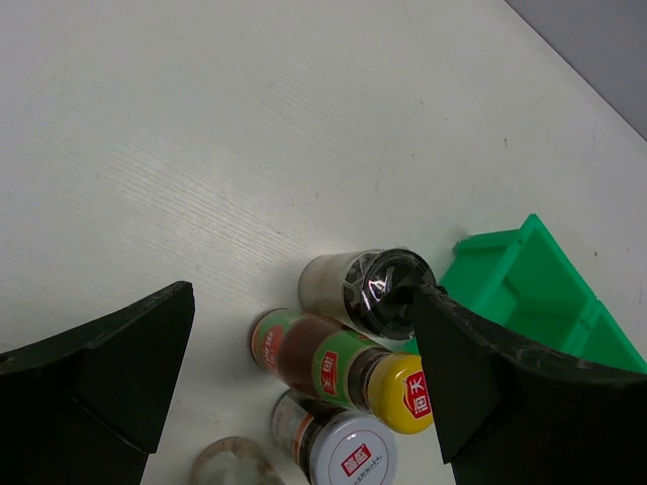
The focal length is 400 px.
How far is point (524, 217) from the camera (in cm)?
47.3
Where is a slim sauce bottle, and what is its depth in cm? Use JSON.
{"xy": [327, 361], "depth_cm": 20.8}
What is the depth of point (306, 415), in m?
0.286
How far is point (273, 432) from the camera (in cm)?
32.5
